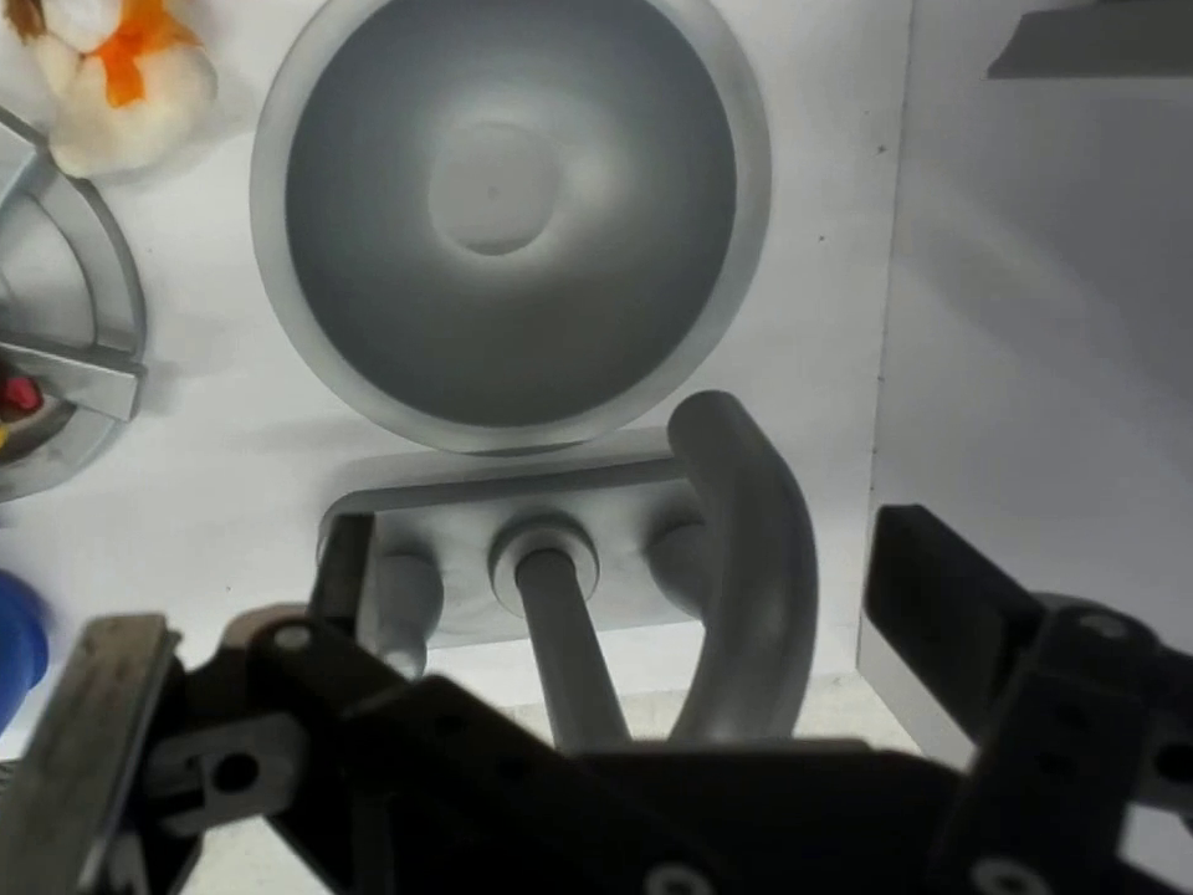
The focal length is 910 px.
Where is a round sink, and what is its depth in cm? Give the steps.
Location: (492, 336)
Endpoints: (251, 227), (767, 227)
Size in pixels = 767 - 251 = 516 px
Physical size ≈ 16.3 cm
Depth = focal length · physical size / size in pixels = 910 · 16.3 / 516 = 28.7 cm
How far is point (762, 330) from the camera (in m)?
0.31
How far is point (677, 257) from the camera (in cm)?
29.7
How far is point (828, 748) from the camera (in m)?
0.10
